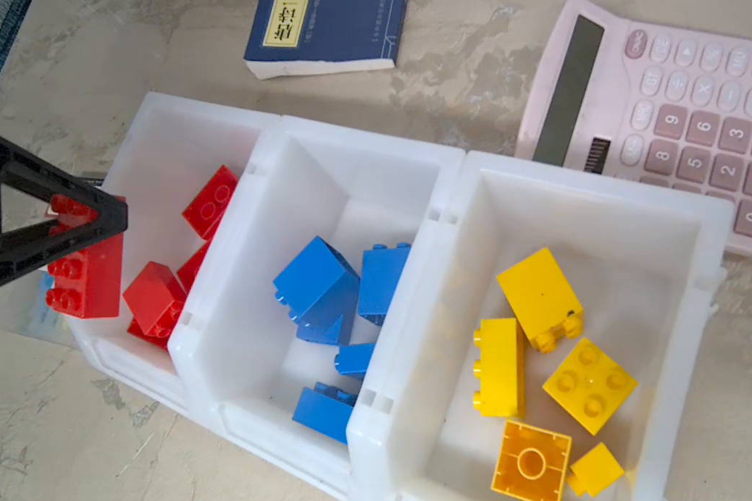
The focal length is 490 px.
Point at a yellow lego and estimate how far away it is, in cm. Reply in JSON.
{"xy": [548, 309], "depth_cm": 25.6}
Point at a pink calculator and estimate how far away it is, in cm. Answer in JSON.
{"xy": [658, 104], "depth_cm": 28.2}
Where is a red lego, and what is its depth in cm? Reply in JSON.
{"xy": [156, 294], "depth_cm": 33.2}
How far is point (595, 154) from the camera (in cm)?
28.1
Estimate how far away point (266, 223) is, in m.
0.287
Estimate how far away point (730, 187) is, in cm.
26.1
